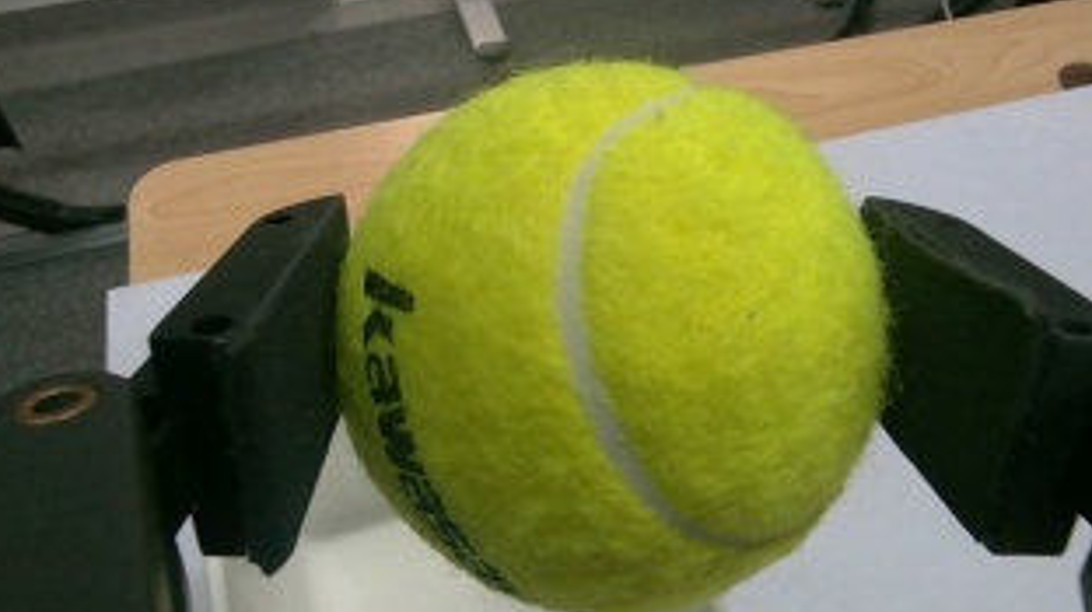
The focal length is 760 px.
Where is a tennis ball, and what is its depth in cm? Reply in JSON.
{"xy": [610, 319], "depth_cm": 7.5}
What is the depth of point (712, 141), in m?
0.082
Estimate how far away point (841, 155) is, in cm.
37.7
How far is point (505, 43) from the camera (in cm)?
147.6
